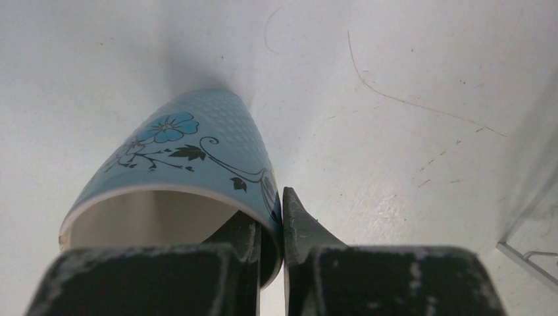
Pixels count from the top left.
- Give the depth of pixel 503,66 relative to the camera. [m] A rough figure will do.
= 0.21
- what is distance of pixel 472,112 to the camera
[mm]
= 223
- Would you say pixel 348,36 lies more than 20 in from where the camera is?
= no
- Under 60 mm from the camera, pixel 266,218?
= no
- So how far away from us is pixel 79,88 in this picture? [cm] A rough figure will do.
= 18
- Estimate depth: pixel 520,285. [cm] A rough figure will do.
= 32
